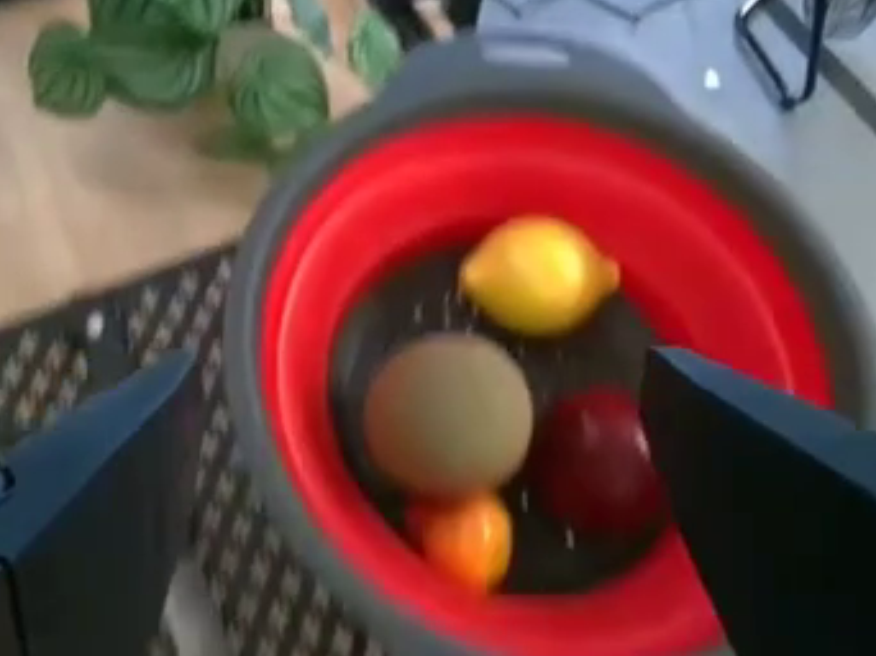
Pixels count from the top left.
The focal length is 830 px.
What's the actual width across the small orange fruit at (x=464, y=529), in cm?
2.8 cm

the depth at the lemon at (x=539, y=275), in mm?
300 mm

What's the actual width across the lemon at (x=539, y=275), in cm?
4.6 cm

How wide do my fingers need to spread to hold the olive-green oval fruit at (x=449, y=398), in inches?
2.0 in

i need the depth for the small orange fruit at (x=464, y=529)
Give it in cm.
25.3 cm

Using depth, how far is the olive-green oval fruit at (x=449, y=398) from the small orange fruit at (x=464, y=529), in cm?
4.0 cm

